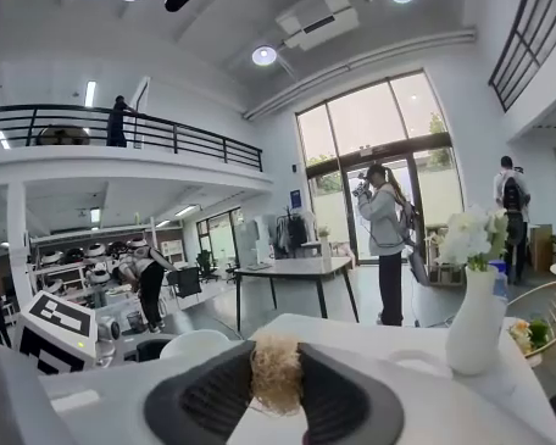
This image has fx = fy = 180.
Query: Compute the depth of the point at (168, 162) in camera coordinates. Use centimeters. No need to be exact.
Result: approx. 304 cm
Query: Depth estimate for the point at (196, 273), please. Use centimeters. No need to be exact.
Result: approx. 362 cm
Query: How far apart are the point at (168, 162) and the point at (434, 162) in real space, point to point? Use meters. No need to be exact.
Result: approx. 5.17 m
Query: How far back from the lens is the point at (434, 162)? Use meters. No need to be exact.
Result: approx. 3.15 m
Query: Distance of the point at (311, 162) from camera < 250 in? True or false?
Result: true
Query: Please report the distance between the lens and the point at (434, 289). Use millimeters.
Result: approx. 2074 mm
